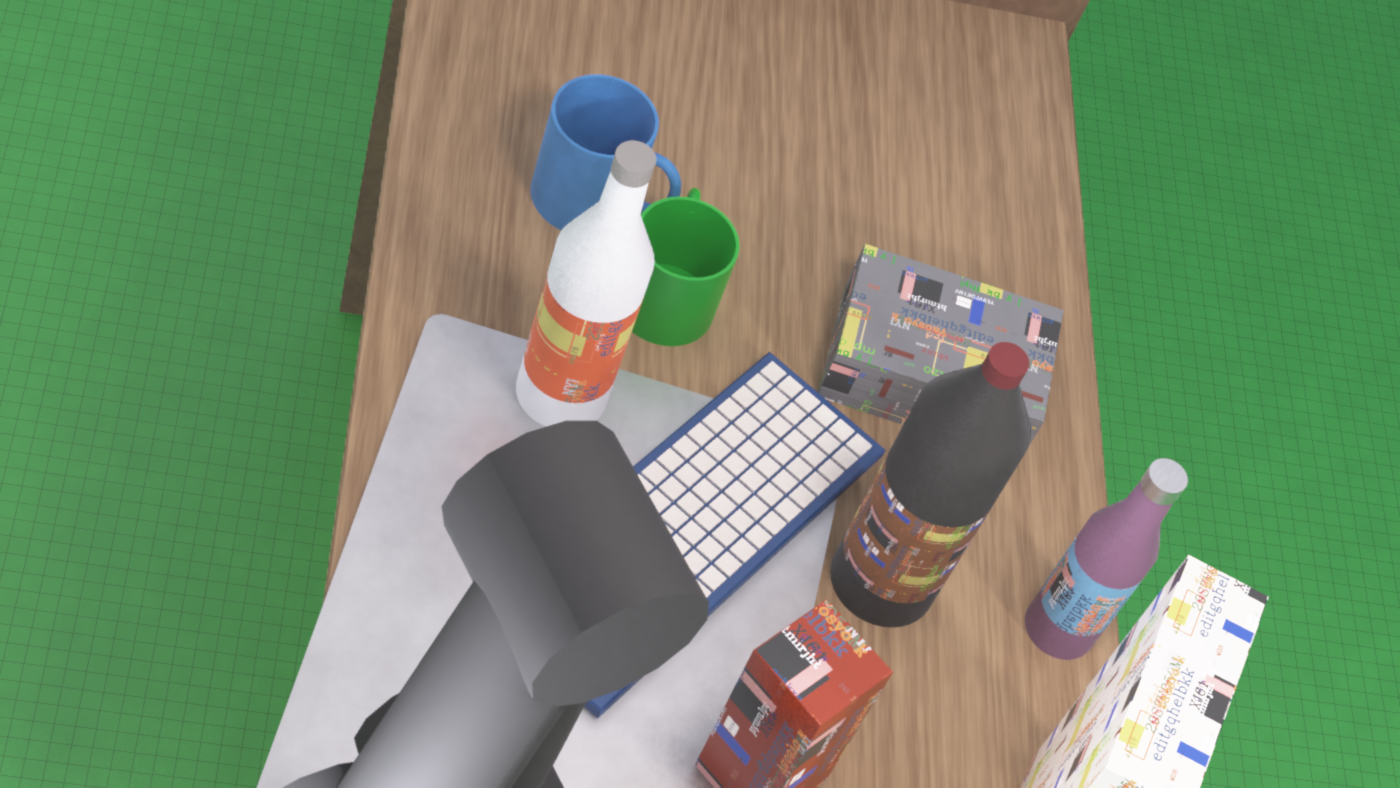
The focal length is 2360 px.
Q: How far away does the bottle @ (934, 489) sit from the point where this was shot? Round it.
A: 1.7 m
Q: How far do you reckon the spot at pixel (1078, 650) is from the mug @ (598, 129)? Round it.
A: 0.6 m
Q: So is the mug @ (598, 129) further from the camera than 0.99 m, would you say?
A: yes
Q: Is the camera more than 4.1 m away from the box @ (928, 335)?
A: no
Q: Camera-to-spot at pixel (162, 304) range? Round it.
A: 2.7 m
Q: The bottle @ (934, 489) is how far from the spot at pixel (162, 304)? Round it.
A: 1.3 m
